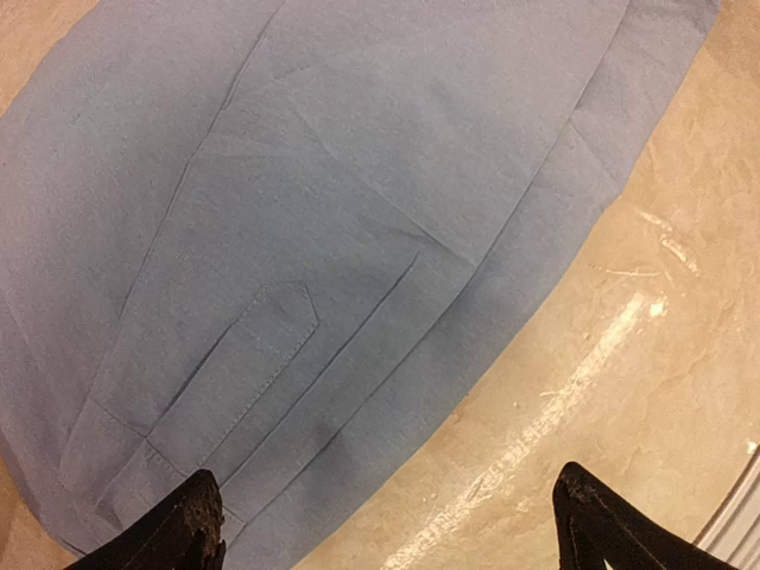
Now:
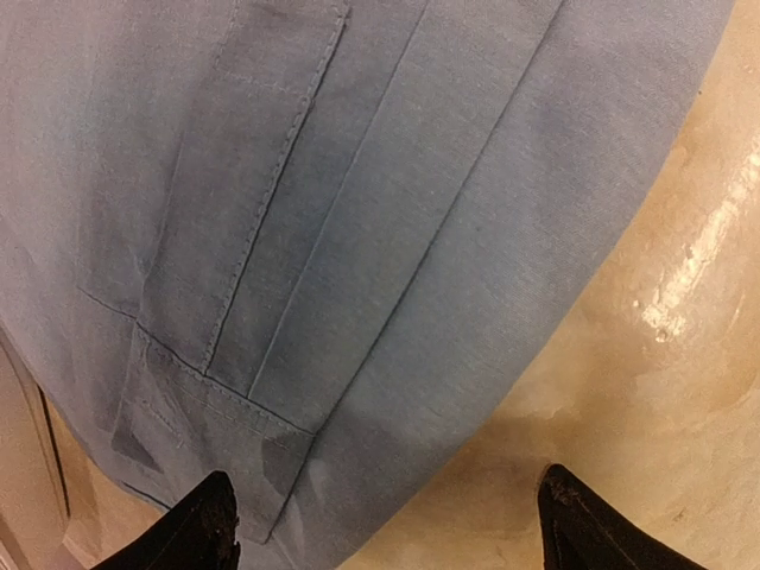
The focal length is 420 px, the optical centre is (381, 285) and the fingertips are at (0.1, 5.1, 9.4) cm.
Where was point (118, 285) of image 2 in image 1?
[132, 412]
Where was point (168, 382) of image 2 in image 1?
[160, 479]
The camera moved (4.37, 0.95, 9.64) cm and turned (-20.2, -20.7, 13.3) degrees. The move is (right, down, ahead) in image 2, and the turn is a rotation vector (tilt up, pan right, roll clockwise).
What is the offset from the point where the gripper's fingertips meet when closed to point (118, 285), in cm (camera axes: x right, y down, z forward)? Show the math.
Same point in image 1: (132, 412)
Lens distortion: large, but it mostly cancels out here
Without the rotation = (132, 412) rotated by (20.2, 20.7, -13.3) degrees = (328, 283)
Disparity in x = 328 − 118 = 210 px
Pixels from centre = 328 − 381 = -53 px
Depth = (focal length × move right − pixels from centre × move ahead) / disparity = (420 × 4.37 − (-53) × 9.64) / 210 = (1835.4 − (-510.92)) / 210 = 2346.32 / 210 = 11.2 cm
Right of the camera ≈ -8.1 cm
Down from the camera ≈ 0.0 cm
From the fingertips = (right, down, depth) − fingertips = (-8.1, 0.0, 11.2) − (0.1, 5.1, 9.4) = (-8.2, -5.1, 1.8) cm
Between the fingers? no
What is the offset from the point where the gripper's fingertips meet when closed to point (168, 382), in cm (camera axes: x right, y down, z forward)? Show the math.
Same point in image 1: (160, 479)
Lens distortion: too large to triangulate
Depth ≈ 11.8 cm
Right of the camera ≈ -6.7 cm
Down from the camera ≈ 3.0 cm
From the fingertips = (right, down, depth) − fingertips = (-6.7, 3.0, 11.8) − (0.1, 5.1, 9.4) = (-6.8, -2.1, 2.4) cm
Between the fingers? no
